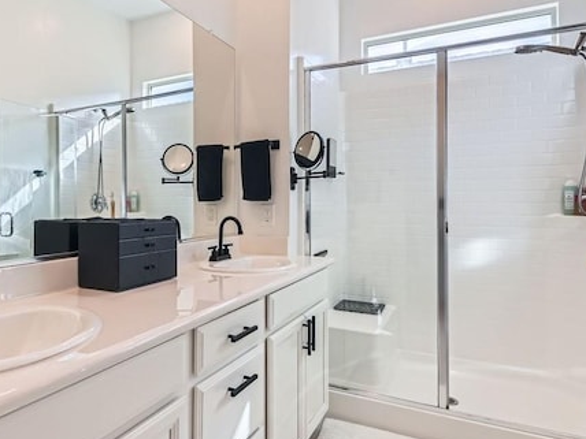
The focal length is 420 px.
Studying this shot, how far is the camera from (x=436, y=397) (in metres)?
2.40

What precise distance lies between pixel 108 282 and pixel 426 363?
2287 millimetres

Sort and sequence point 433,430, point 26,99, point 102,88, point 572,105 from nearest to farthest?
point 26,99 < point 102,88 < point 433,430 < point 572,105

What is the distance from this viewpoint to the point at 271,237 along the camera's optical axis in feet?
7.65

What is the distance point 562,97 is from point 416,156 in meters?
0.91

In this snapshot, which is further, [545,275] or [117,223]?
[545,275]

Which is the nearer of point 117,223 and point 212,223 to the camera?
point 117,223

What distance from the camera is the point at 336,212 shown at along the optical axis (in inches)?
117

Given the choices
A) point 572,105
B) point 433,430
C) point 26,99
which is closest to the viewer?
point 26,99

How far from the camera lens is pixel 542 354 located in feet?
9.50

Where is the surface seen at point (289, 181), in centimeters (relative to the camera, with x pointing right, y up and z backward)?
(-3, 21, -230)

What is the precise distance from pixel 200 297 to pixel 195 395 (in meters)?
0.27

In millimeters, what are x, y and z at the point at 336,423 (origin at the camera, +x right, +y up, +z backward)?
(212, -1052, -2277)

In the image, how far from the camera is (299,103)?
244 cm

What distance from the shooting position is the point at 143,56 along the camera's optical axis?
5.76 ft

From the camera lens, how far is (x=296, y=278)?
167 centimetres

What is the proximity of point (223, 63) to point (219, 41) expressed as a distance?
0.38 ft

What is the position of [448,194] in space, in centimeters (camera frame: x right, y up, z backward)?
(93, 16, -270)

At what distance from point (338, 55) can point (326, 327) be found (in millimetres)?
2195

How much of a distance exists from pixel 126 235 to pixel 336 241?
193 cm

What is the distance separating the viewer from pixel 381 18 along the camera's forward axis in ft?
10.6

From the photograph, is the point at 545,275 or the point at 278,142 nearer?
the point at 278,142

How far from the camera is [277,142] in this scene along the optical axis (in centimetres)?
229
